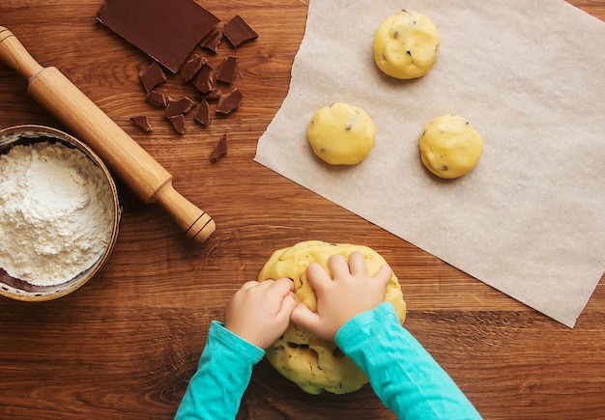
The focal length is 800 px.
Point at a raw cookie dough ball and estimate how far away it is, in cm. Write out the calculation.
Pixel: (304, 345)
Edges: (318, 393), (320, 242)
Size in pixels = √((320 - 318)² + (393 - 242)²) = 151 px
Physical size ≈ 12.8 cm
Depth = focal length · physical size / size in pixels = 800 · 12.8 / 151 = 67.8 cm
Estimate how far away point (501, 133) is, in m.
0.752
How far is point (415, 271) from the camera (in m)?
0.742
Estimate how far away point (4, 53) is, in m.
0.713
